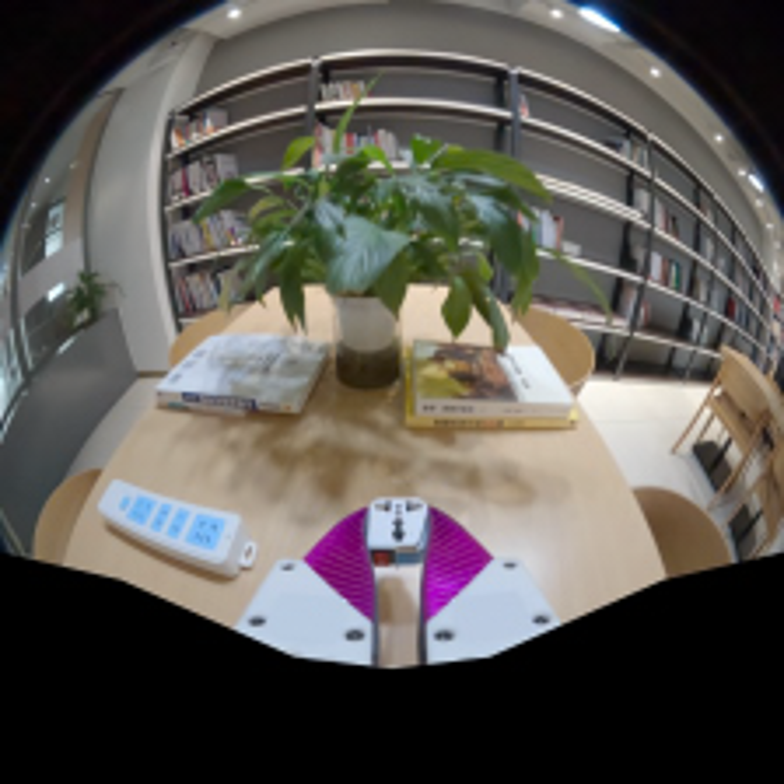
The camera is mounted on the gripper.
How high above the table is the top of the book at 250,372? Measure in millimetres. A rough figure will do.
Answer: Approx. 36 mm.
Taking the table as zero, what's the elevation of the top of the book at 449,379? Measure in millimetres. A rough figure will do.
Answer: Approx. 41 mm.
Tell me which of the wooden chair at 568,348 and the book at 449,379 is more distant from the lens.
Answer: The wooden chair.
